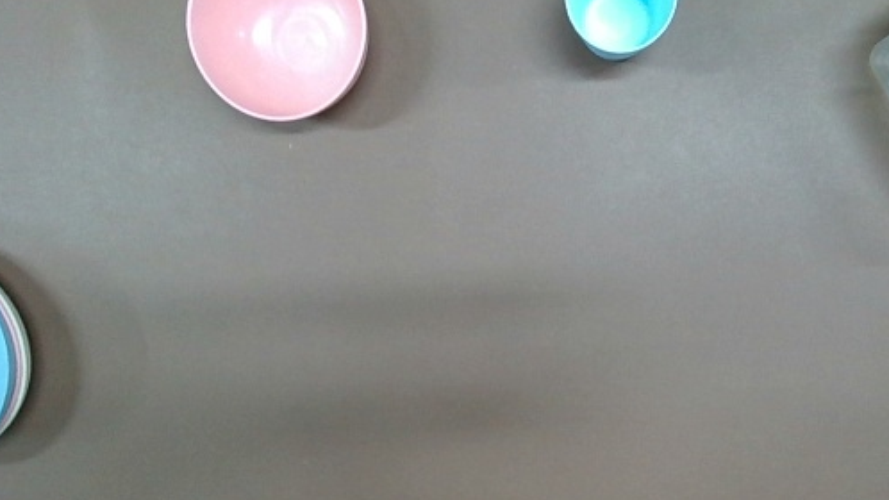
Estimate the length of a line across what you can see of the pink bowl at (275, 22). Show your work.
Real size ≈ 13.7 cm
Edge pixels: (186, 25), (368, 25)
Apparent size = 368 - 186 = 182 px
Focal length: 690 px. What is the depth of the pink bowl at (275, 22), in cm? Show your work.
Depth = focal length × real size / apparent size = 690 × 13.7 / 182 = 51.9 cm
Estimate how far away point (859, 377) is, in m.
0.58
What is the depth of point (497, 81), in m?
0.55
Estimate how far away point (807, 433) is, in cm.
59.0
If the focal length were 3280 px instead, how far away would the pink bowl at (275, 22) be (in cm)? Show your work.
Depth = focal length × real size / apparent size = 3280 × 13.7 / 182 = 246.9 cm
